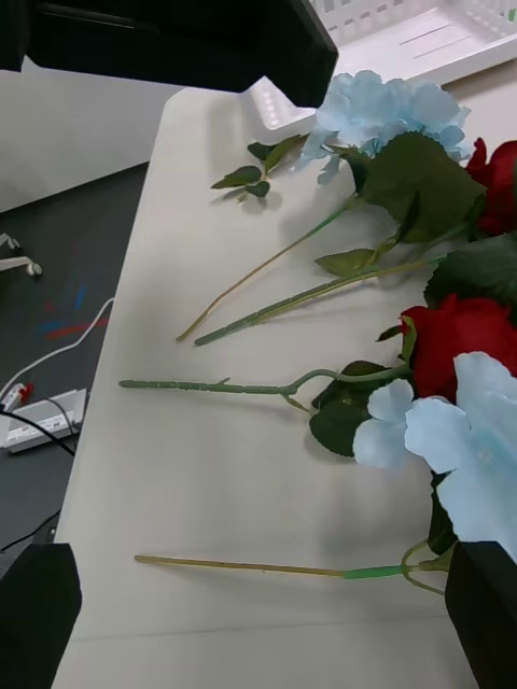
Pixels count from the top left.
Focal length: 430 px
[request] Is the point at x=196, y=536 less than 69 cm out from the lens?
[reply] Yes
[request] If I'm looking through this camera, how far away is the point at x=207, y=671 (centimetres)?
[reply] 23.2 cm
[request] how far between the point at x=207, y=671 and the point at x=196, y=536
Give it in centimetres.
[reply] 7.3 cm
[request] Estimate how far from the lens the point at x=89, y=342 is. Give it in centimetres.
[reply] 164.3 cm
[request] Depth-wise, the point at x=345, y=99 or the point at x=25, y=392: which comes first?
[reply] The point at x=345, y=99
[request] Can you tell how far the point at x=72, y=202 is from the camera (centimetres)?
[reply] 248.4 cm
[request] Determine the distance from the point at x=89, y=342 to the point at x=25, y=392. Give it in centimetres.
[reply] 29.1 cm
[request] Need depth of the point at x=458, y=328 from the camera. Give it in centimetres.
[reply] 23.8 cm
